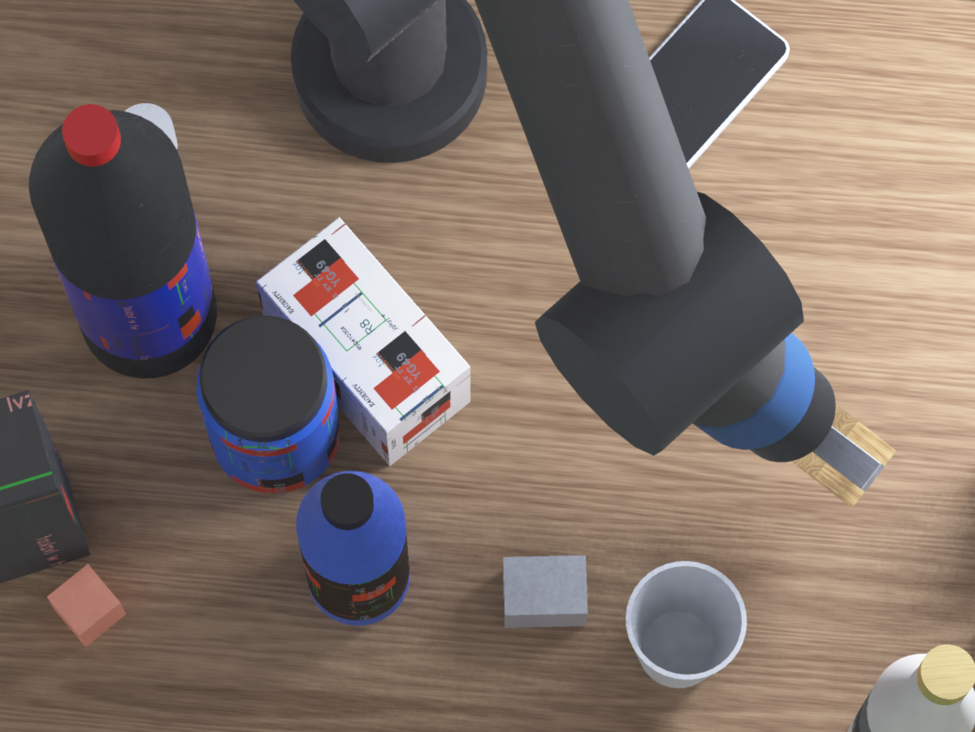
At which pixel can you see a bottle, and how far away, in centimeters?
(922, 694), 167.0 centimeters

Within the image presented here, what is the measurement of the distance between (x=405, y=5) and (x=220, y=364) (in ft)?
0.784

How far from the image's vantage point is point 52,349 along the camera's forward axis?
1.949 m

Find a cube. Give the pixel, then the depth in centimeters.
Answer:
[86, 605], 186.6 centimeters

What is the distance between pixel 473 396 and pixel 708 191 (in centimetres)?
20.6

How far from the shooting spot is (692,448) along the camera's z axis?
6.335ft

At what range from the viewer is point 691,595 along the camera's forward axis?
6.131 feet

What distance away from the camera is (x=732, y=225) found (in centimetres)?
158.9

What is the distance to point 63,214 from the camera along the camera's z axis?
5.607 feet

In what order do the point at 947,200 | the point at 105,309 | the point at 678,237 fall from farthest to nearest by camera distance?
1. the point at 947,200
2. the point at 105,309
3. the point at 678,237

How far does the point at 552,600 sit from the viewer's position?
1866 millimetres

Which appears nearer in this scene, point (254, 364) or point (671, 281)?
point (671, 281)

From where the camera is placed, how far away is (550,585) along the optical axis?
186.9cm

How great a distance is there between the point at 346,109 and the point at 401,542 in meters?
0.325

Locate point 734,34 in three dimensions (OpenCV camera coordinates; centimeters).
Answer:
(16.2, -21.7, 200.8)

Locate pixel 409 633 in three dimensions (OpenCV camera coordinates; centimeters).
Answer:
(-4.8, 16.5, 189.4)

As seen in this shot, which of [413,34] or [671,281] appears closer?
[671,281]

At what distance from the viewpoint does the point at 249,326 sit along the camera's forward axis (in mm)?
1825

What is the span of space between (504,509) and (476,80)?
27.8 cm
